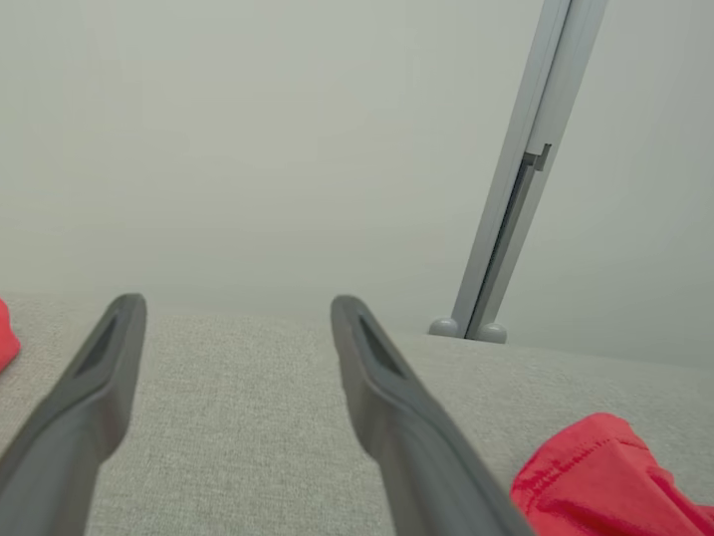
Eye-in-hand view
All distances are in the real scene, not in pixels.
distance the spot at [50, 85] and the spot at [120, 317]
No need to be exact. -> about 0.66 m
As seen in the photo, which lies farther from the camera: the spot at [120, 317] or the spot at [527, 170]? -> the spot at [527, 170]
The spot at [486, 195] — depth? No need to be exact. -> about 0.70 m
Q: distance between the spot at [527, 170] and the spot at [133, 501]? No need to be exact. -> about 0.63 m
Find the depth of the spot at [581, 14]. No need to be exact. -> about 0.63 m
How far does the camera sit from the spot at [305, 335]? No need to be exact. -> about 0.41 m
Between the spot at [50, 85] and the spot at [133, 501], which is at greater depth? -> the spot at [50, 85]
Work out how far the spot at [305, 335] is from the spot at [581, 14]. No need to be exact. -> about 0.51 m
